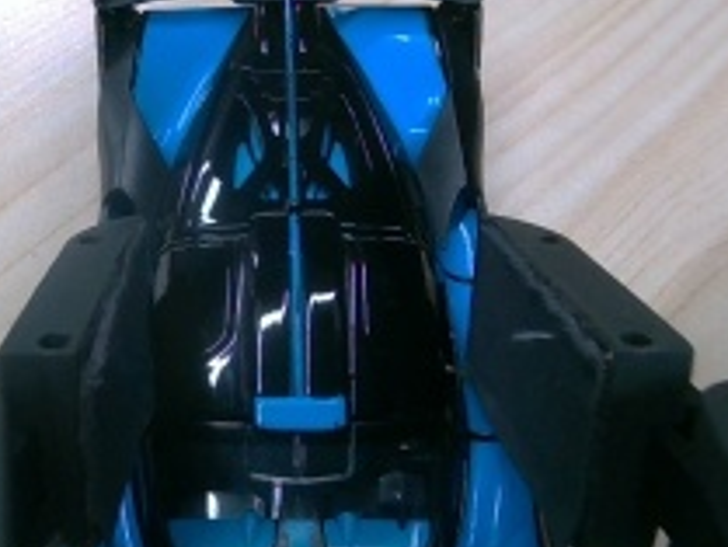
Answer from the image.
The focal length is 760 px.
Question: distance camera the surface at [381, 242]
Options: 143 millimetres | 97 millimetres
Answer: 97 millimetres

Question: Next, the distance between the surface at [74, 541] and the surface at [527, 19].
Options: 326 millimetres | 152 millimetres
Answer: 152 millimetres

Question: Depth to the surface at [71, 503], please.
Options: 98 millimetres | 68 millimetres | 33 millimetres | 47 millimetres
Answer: 68 millimetres

